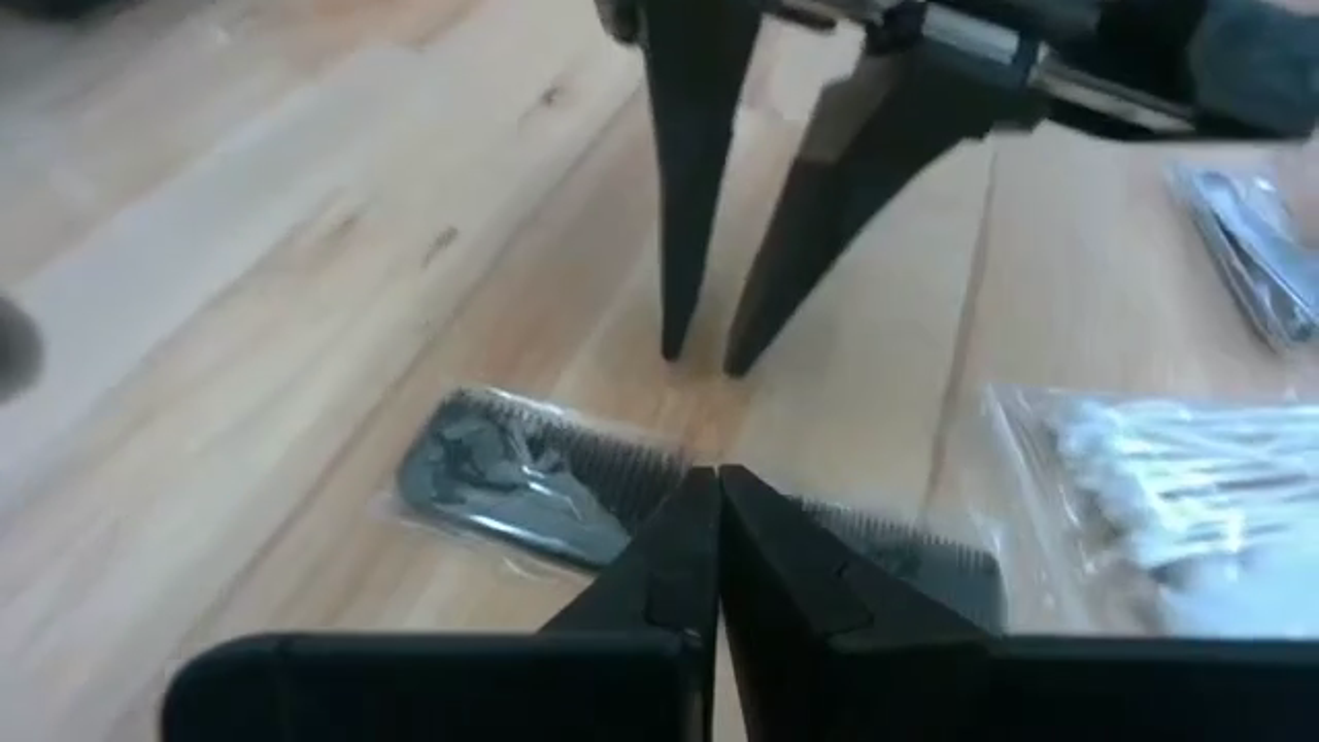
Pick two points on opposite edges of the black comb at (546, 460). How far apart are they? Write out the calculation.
Physical span ≈ 3.2 cm
Endpoints: (518, 545), (562, 414)
Apparent span = √((562 − 518)² + (545 − 414)²) = 138 px
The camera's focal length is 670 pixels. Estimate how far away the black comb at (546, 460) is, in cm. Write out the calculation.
Depth = focal length × physical span / apparent span = 670 × 3.2 / 138 = 15.5 cm
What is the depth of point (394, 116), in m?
0.215
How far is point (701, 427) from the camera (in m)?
0.158
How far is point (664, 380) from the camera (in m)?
0.165
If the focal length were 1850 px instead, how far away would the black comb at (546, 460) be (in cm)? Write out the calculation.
Depth = focal length × physical span / apparent span = 1850 × 3.2 / 138 = 42.9 cm
